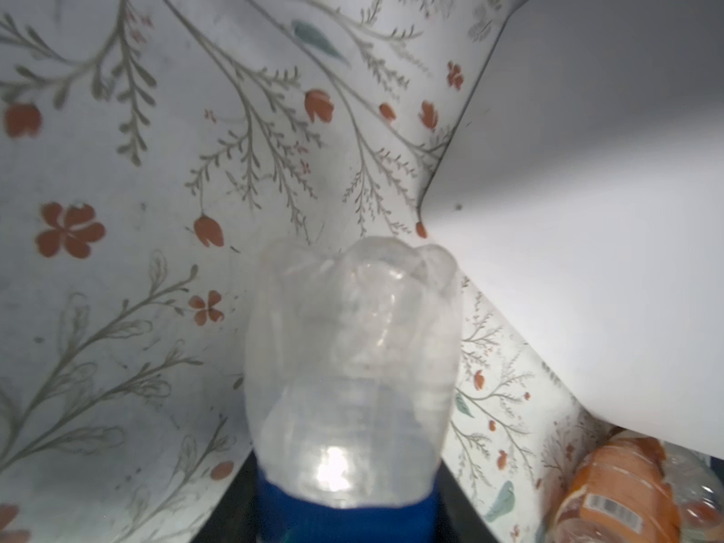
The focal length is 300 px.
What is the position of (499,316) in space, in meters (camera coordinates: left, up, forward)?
(-0.092, -0.029, 0.212)

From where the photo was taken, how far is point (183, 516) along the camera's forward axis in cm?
10.0

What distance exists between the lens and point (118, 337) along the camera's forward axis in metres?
0.09

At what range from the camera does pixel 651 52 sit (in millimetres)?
108

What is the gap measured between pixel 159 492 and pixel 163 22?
151 mm

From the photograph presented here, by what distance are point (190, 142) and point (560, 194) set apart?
13.3 centimetres

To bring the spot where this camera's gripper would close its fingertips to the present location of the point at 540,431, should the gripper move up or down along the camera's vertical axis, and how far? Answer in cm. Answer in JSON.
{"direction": "down", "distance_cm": 6.0}

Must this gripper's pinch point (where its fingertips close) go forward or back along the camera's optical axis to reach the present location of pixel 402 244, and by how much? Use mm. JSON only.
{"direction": "forward", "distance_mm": 67}

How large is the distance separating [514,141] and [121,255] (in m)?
0.16

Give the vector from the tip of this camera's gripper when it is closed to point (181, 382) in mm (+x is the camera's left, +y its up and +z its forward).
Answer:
(56, 15, 8)

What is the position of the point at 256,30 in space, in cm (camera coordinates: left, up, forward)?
(4.4, 9.3, 12.4)

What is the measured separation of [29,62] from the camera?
0.08 metres

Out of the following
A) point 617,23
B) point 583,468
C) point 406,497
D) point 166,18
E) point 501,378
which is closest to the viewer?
point 406,497

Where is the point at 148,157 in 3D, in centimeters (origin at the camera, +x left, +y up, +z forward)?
(7.3, 3.6, 9.9)

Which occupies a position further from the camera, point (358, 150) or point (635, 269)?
point (358, 150)

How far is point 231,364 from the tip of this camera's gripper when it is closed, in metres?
0.05

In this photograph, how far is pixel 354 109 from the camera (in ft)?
0.50

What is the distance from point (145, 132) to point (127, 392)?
8.1cm

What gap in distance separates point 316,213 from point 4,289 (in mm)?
102

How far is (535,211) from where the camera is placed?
0.12 meters

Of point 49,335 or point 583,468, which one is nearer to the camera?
point 49,335

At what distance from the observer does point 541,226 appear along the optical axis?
125mm

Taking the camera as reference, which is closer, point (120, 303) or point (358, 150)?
point (120, 303)

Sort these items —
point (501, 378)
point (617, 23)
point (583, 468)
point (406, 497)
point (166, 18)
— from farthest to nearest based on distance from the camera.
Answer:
point (583, 468) > point (501, 378) > point (617, 23) > point (166, 18) > point (406, 497)

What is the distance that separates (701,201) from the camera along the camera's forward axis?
9.0 centimetres

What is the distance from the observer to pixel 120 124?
9.5cm

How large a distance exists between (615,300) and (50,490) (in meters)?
0.21
